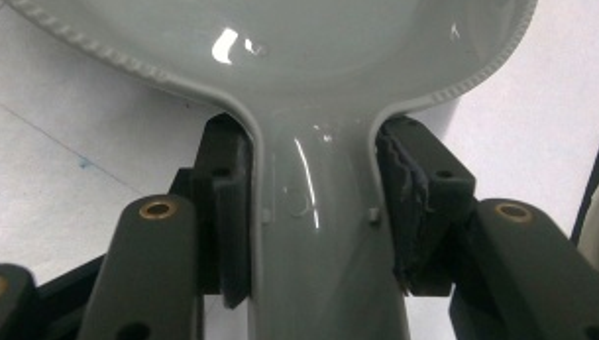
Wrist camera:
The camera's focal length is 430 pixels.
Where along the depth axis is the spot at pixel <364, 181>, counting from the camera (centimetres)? ~9.6 cm
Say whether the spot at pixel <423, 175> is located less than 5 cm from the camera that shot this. no
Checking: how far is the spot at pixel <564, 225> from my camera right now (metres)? ~0.167 m
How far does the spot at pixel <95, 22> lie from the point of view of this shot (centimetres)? ~10.0 cm
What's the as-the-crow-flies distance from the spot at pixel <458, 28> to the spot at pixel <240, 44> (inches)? ~2.7 in
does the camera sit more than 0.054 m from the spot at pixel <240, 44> yes
